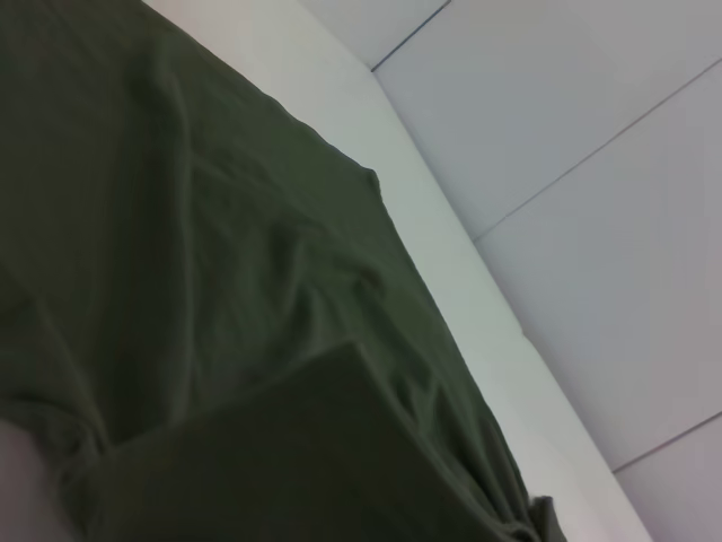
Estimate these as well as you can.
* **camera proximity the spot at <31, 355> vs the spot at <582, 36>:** The spot at <31, 355>.
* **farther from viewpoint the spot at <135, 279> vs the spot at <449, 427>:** The spot at <449, 427>.
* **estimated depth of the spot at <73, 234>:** 0.300 metres.
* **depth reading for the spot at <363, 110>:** 0.984 metres.
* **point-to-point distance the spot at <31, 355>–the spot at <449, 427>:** 0.318 metres.
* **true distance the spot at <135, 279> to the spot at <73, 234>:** 0.032 metres.
